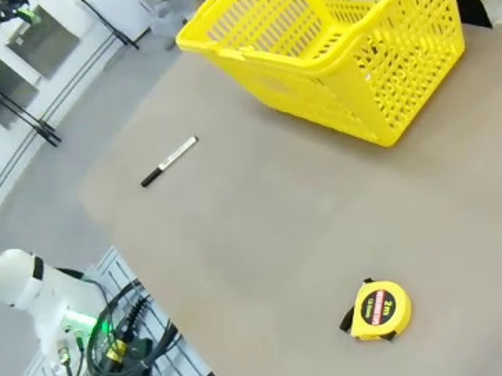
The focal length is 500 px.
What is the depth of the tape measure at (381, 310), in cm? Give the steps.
True size ≈ 6.3 cm
Edges: (366, 338), (396, 284)
Apparent size = √((396 - 366)² + (338 - 284)²) = 62 px
Distance = focal length × true size / apparent size = 500 × 6.3 / 62 = 50.8 cm
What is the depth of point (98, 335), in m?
0.97
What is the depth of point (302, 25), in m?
0.77
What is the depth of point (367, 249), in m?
0.57
